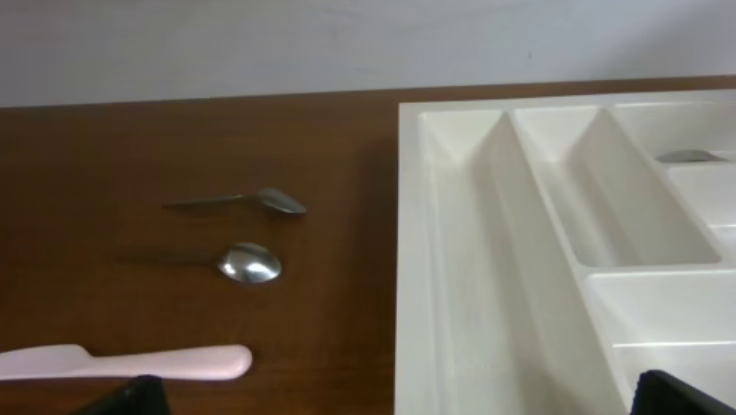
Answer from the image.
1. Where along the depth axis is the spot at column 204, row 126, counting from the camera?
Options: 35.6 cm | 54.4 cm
54.4 cm
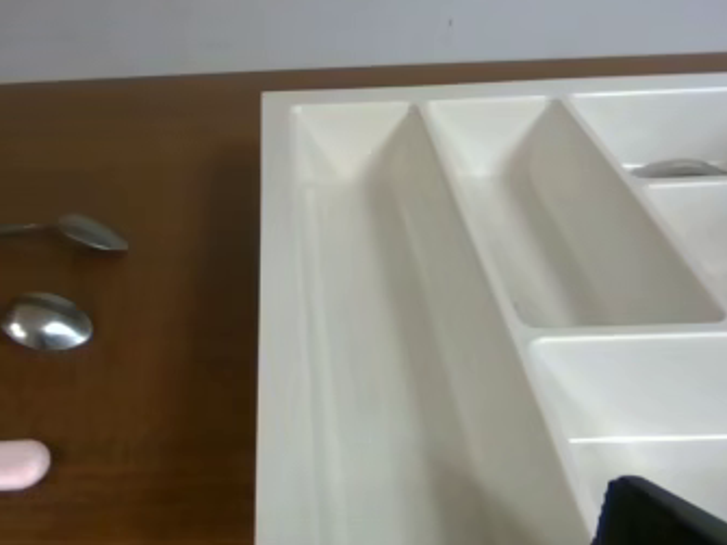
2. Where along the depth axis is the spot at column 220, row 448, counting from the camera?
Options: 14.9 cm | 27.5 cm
27.5 cm
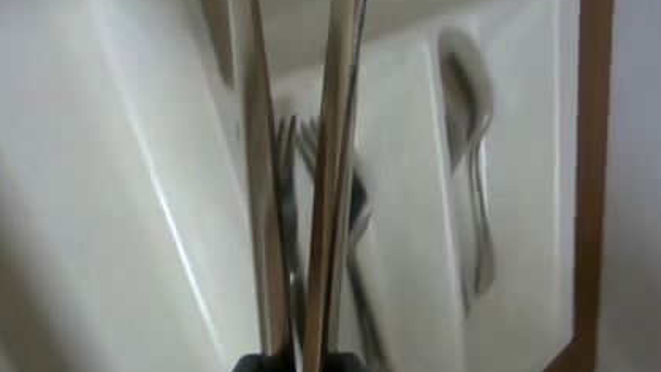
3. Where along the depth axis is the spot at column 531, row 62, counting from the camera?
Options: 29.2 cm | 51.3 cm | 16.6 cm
29.2 cm
